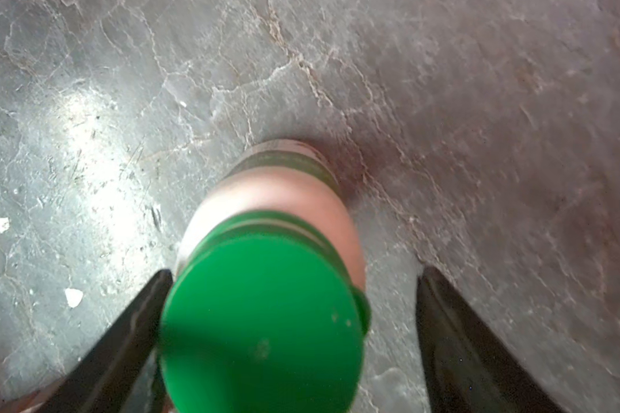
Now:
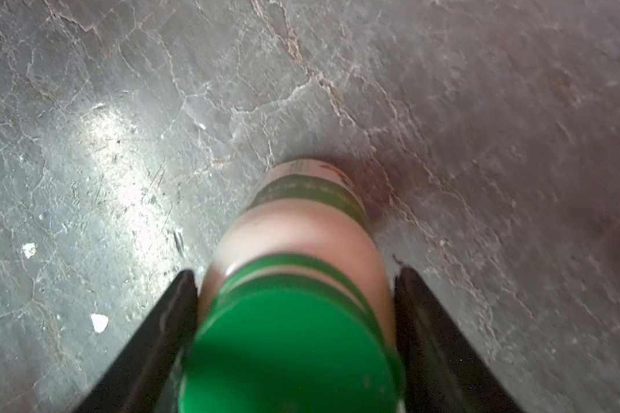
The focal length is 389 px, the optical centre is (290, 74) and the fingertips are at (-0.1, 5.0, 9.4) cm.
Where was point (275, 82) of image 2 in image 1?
[256, 62]
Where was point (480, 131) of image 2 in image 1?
[450, 114]
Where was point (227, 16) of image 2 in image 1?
out of view
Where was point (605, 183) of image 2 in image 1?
[562, 165]
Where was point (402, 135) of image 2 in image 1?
[377, 116]
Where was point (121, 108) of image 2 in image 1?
[101, 84]
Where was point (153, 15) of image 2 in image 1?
out of view
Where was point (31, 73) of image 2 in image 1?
[9, 47]
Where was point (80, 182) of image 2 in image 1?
[57, 156]
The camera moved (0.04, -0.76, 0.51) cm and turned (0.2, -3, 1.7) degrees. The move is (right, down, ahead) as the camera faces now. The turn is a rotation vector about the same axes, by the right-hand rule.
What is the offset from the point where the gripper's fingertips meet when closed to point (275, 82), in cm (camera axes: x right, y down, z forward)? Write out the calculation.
In image 1: (256, 62)
Lens distortion: small, but non-square pixels can throw off triangulation
Estimated depth ≈ 18.0 cm
Right of the camera = (x − centre x) × depth ÷ focal length = (275 − 290) × 18.0 ÷ 389 = -0.7 cm
Down from the camera = (y − centre y) × depth ÷ focal length = (82 − 74) × 18.0 ÷ 389 = 0.4 cm
From the fingertips = (right, down, depth) − fingertips = (-0.7, 0.4, 18.0) − (-0.1, 5.0, 9.4) = (-0.6, -4.6, 8.6) cm
Is that point where the fingertips would close? no
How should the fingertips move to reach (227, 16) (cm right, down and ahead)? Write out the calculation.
In image 1: out of view, so can't triangulate
Estimated depth ≈ 18.4 cm
Right of the camera = (x − centre x) × depth ÷ focal length = (227 − 290) × 18.4 ÷ 389 = -3.0 cm
Down from the camera = (y − centre y) × depth ÷ focal length = (16 − 74) × 18.4 ÷ 389 = -2.7 cm
From the fingertips = (right, down, depth) − fingertips = (-3.0, -2.7, 18.4) − (-0.1, 5.0, 9.4) = (-2.9, -7.7, 9.0) cm
Is that point where the fingertips would close? no
